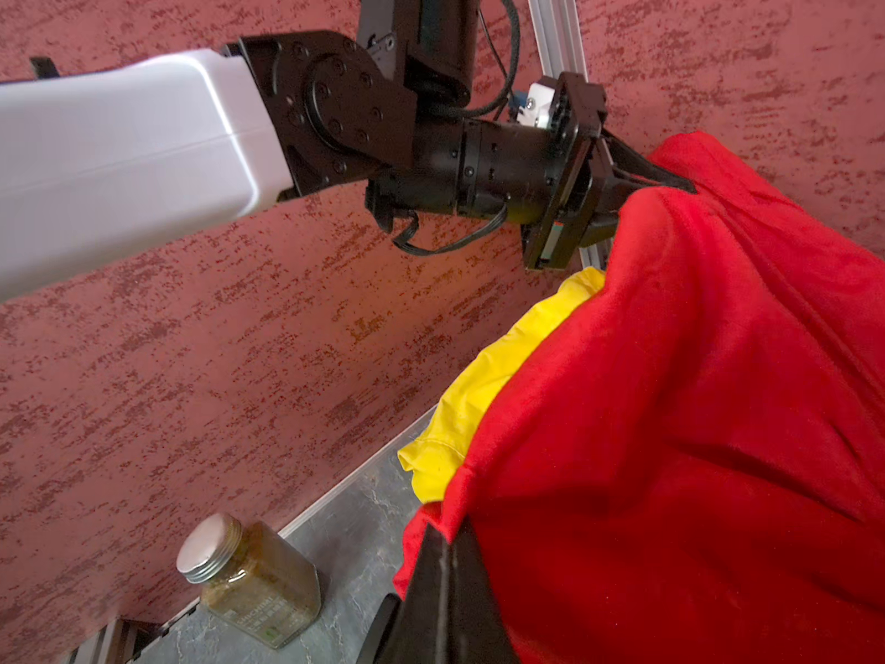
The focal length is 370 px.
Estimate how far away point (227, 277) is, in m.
0.354
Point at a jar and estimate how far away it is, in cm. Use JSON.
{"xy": [254, 587], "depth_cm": 28.2}
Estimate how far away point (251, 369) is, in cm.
39.3
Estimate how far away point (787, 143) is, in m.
0.313
